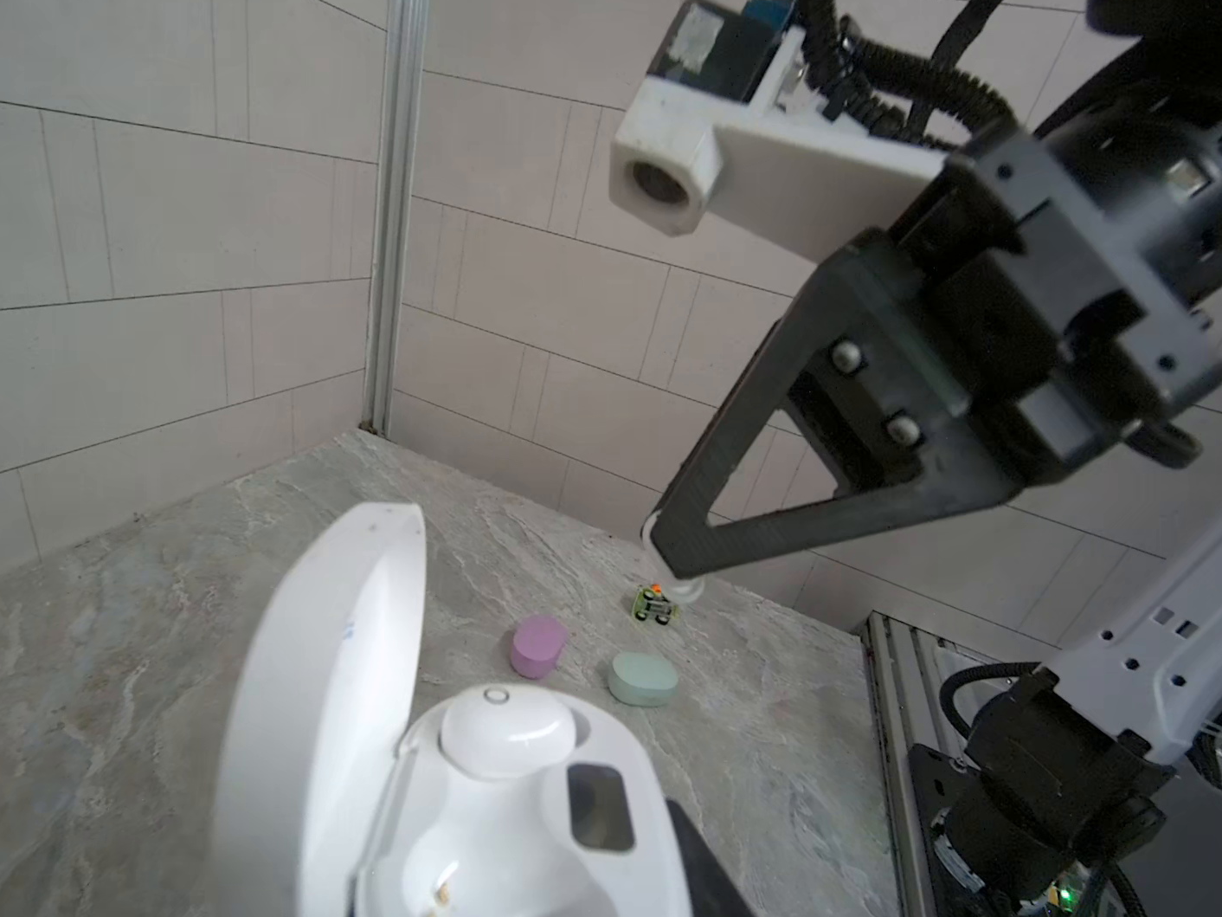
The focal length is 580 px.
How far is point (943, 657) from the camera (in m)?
0.650
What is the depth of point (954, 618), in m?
0.685
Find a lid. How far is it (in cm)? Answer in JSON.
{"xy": [322, 702], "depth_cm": 6.5}
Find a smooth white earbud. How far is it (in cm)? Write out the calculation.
Pixel: (507, 728)
Endpoints: (440, 732), (575, 732)
Span in pixels = 575 - 440 = 135 px
Real span ≈ 2.0 cm
Distance from the camera = focal length * real span / span in pixels = 580 * 2.0 / 135 = 8.6 cm
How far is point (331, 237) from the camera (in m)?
0.730
